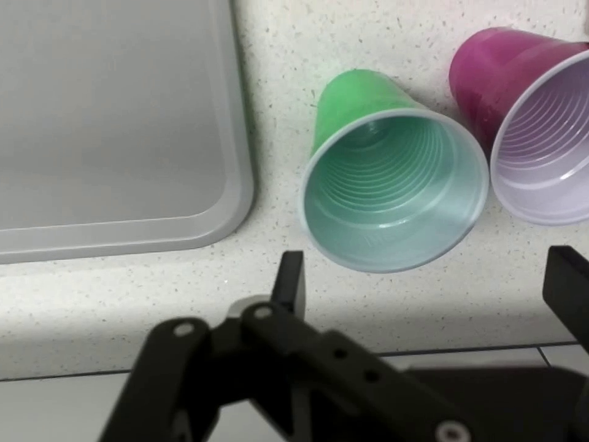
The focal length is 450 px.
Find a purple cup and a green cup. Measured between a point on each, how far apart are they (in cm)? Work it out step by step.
Purple cup: pixel (570, 105), depth ≈ 26.8 cm
Green cup: pixel (392, 200), depth ≈ 27.5 cm
Offset in the image plane ≈ 11.9 cm
Depth offset = 27.5 - 26.8 = 0.7 cm
Total distance = √(offset in the image plane² + depth offset²) = √(11.9² + 0.7²) = 11.9 cm
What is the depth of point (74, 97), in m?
0.281
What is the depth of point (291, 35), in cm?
27.9
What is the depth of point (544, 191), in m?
0.253
